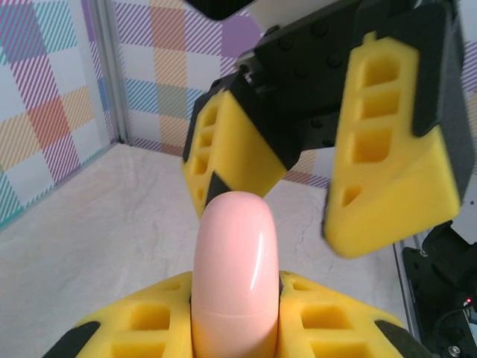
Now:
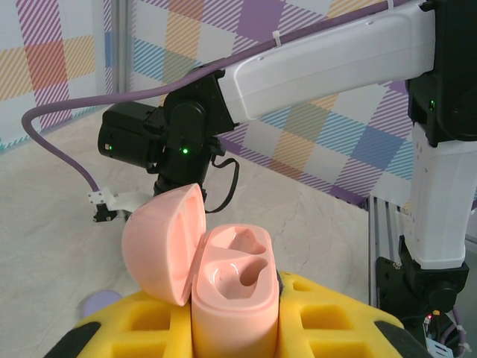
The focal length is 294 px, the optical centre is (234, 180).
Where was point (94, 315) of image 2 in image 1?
on the gripper
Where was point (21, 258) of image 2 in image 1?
[58, 314]
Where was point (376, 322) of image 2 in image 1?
on the gripper
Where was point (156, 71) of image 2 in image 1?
[152, 105]
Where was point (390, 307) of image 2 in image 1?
[426, 298]
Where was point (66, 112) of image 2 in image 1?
[75, 162]
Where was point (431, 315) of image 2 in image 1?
[469, 299]
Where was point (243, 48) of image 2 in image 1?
[230, 68]
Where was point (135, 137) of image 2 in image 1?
moved
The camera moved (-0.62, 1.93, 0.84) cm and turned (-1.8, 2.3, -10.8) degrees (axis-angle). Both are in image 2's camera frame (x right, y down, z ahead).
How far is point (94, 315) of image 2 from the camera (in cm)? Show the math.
Same point in image 1: it moves with the camera, so can't triangulate
Depth by eye: about 6.4 cm
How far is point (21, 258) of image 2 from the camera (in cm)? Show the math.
Same point in image 1: (58, 314)
Lens distortion: small
Without the rotation = (58, 314) rotated by (1.8, -2.3, 10.8) degrees = (22, 270)
Disparity in y = 270 - 258 = 12 px
Pixels from centre = 270 - 180 = 90 px
Depth = (focal length * move down - pixels from centre * move ahead) / disparity = (294 * 1.93 - 90 * 0.84) / 12 = (567.42 - 75.6) / 12 = 491.82 / 12 = 41.0 cm
